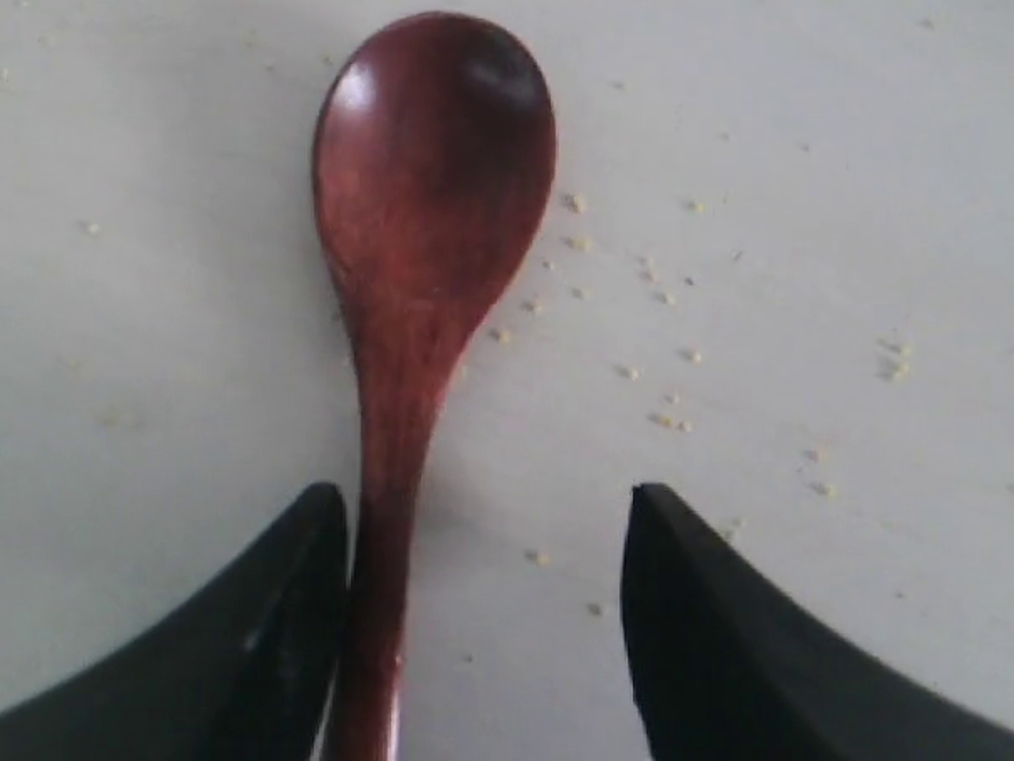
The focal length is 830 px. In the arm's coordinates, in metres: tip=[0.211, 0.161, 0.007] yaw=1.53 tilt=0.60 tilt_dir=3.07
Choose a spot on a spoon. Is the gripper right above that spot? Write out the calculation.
Spoon: at (435, 140)
Going straight down, the gripper lands at: (484, 540)
Error right in the picture ≈ -0.011 m
Error up in the picture ≈ 0.063 m
Picture right, in the arm's axes = (cos(yaw), sin(yaw)) = (cos(1.53), sin(1.53)) = (0.041, 0.999)
Picture up, in the arm's axes = (-sin(yaw), cos(yaw)) = (-0.999, 0.041)
Move = error right × picture right + error up × picture up = -0.011 × (0.041, 0.999) + 0.063 × (-0.999, 0.041) = (-0.063, -0.008) m
New position = tip + move = (0.211, 0.161) + (-0.063, -0.008) = (0.148, 0.153) m
Length of the move = √((-0.063)² + (-0.008)²) = 0.064 m
Lined up (within 0.02 m)? 0.064 ≥ 0.02, so no
